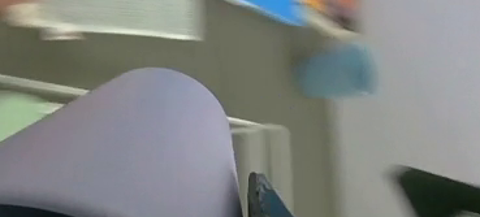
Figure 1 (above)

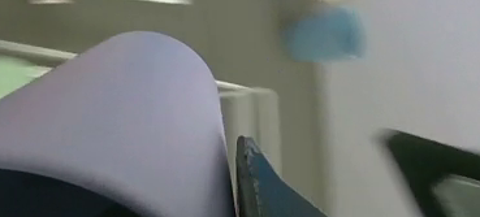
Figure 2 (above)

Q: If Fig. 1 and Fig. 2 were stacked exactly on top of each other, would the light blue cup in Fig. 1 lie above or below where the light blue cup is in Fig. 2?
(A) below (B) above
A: A
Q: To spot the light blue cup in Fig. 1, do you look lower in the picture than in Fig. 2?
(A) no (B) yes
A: B
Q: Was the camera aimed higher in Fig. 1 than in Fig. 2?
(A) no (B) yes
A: B
